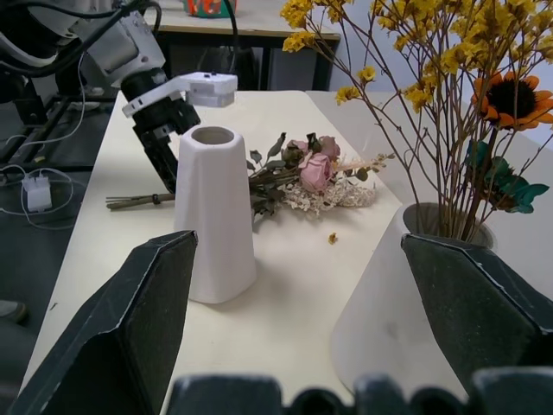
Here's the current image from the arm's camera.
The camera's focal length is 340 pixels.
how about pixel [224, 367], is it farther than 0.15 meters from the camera Yes.
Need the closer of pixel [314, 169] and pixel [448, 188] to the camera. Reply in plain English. Closer: pixel [448, 188]
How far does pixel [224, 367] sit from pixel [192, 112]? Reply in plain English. That's roughly 0.250 meters.
